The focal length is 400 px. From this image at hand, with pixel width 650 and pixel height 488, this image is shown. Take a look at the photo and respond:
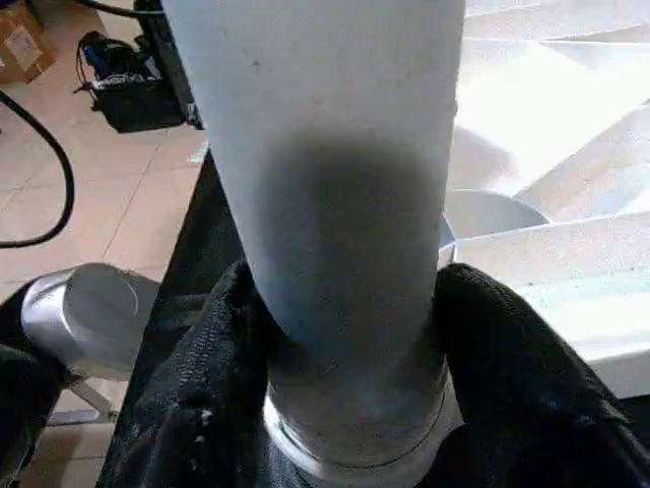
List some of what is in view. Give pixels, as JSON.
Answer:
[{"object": "floor", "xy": [113, 203]}]

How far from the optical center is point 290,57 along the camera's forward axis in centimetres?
5.7

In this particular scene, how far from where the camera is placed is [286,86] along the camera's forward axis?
0.194 ft
